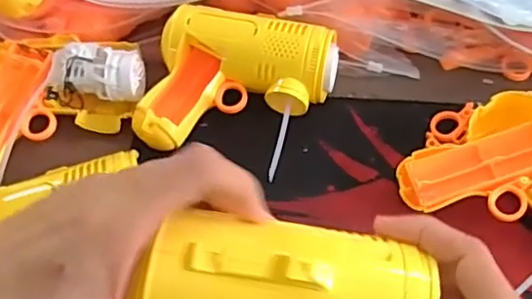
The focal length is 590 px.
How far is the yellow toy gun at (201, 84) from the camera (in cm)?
43.8
